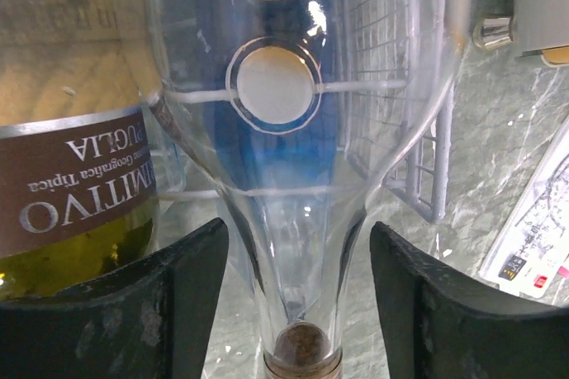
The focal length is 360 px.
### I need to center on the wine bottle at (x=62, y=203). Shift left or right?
left

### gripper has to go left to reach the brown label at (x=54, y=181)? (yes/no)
yes

